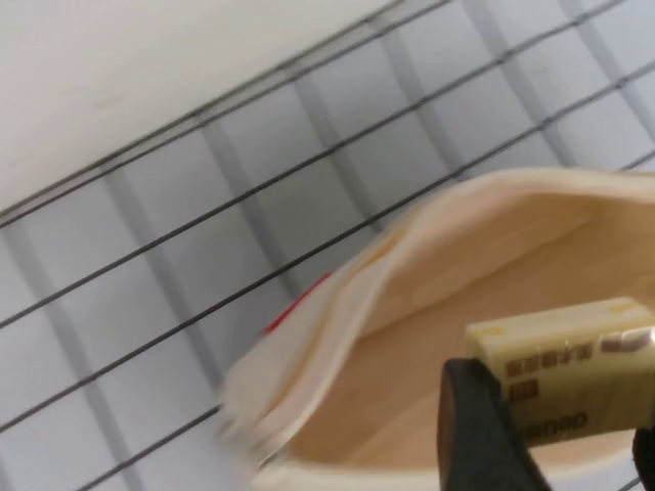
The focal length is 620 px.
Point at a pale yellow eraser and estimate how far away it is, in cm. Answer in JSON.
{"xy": [567, 363], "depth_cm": 11.1}
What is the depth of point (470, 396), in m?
0.096
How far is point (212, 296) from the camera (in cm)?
29.7
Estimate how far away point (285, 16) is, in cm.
27.7
